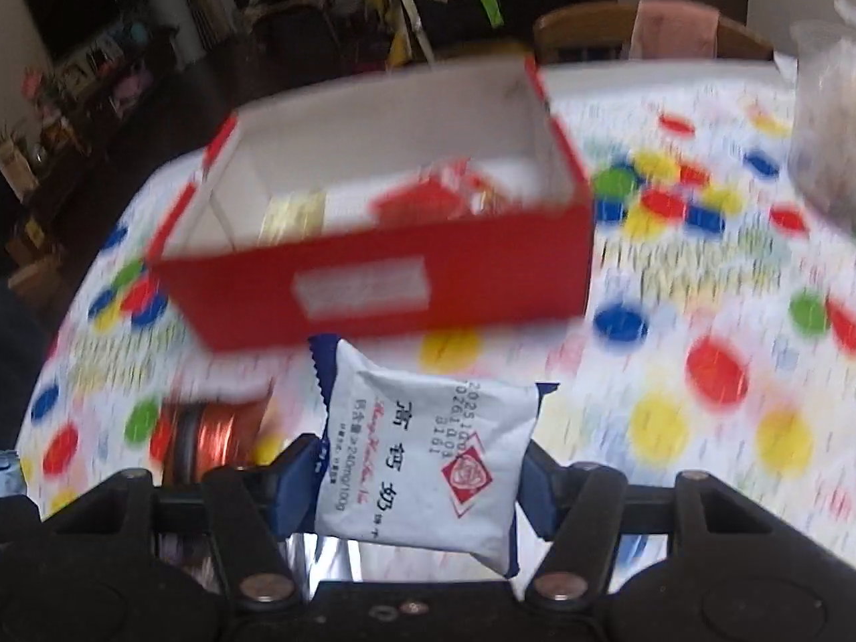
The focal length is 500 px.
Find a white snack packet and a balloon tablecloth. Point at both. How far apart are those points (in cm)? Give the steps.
White snack packet: pixel (427, 461), depth ≈ 12.6 cm
Balloon tablecloth: pixel (727, 381), depth ≈ 27.0 cm
Difference in the image plane ≈ 19.4 cm
Depth difference = 27.0 − 12.6 = 14.4 cm
Distance = √(difference in the image plane² + depth difference²) = √(19.4² + 14.4²) = 24.2 cm
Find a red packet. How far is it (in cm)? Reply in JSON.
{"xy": [433, 197], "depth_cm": 36.6}
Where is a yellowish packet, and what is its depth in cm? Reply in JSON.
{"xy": [293, 213], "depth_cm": 47.1}
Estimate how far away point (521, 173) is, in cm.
44.1
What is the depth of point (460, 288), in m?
0.299
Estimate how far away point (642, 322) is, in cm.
31.2
